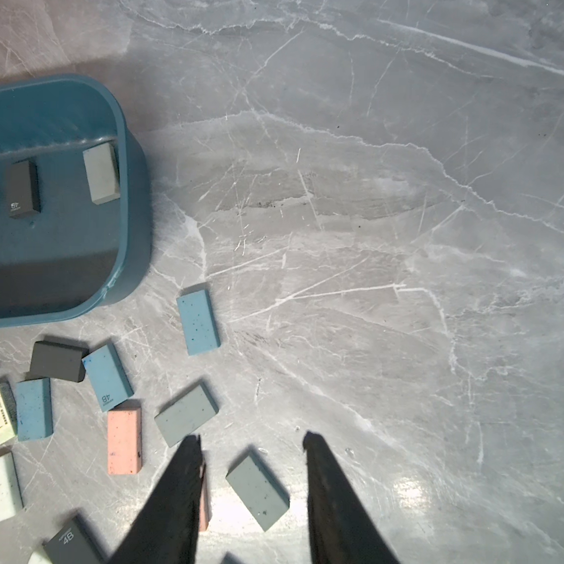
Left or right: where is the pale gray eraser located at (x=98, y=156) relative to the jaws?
left
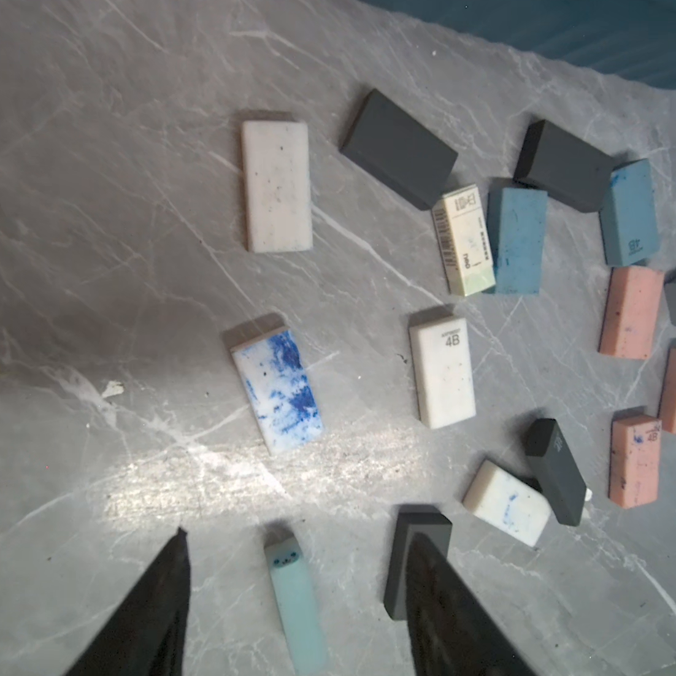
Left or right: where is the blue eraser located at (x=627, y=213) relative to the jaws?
right
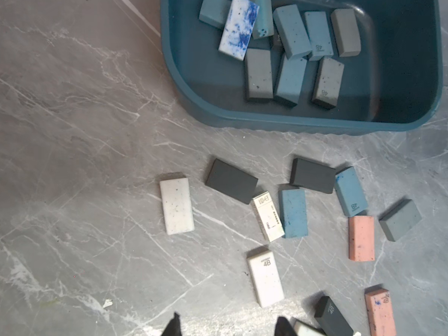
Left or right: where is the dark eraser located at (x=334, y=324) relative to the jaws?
right
